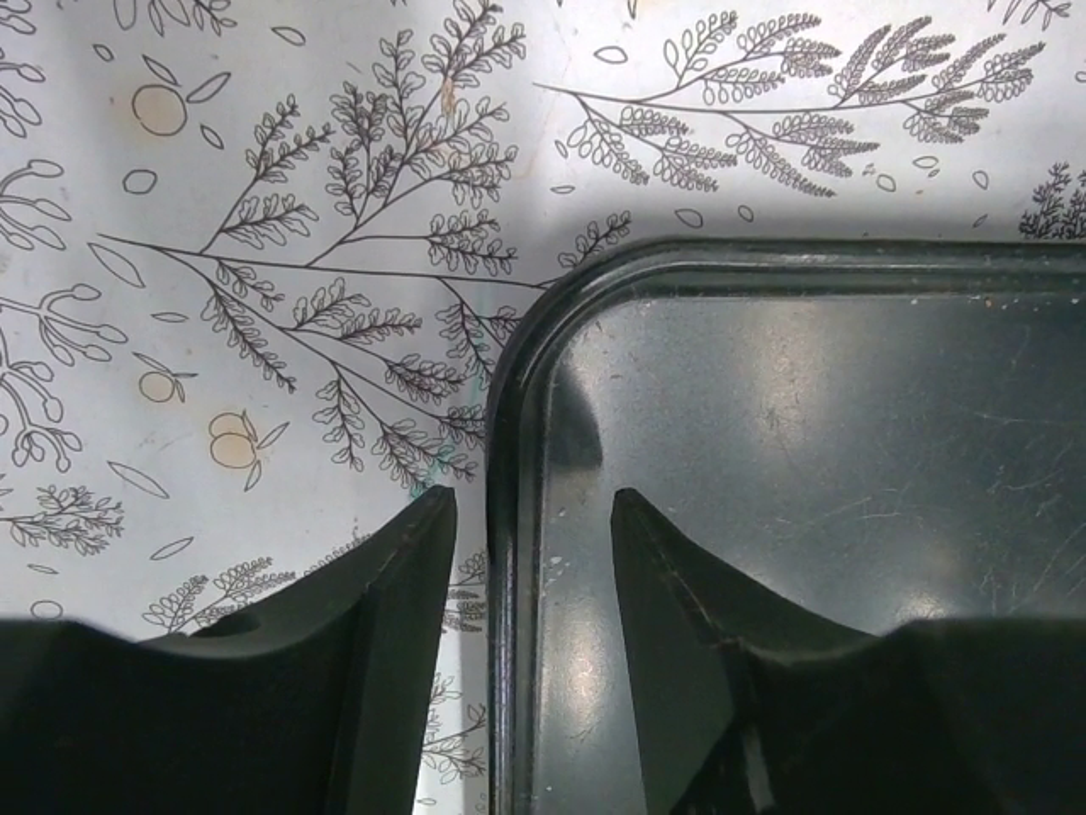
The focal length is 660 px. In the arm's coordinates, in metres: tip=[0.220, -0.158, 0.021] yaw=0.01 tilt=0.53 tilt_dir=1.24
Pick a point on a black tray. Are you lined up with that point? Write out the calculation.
Black tray: at (854, 416)
Going straight down, the gripper lands at: (524, 481)
Offset right in the picture ≈ 0.086 m
Offset up in the picture ≈ 0.010 m
Picture right, in the arm's axes = (cos(yaw), sin(yaw)) = (cos(0.01), sin(0.01)) = (1.000, 0.010)
Picture up, in the arm's axes = (-sin(yaw), cos(yaw)) = (-0.010, 1.000)
Move = offset right × picture right + offset up × picture up = 0.086 × (1.000, 0.010) + 0.010 × (-0.010, 1.000) = (0.086, 0.011) m
Target = tip + move = (0.220, -0.158) + (0.086, 0.011) = (0.306, -0.147) m
Length of the move = √(0.086² + 0.011²) = 0.087 m
Lined up (within 0.02 m)? 0.087 ≥ 0.02, so no
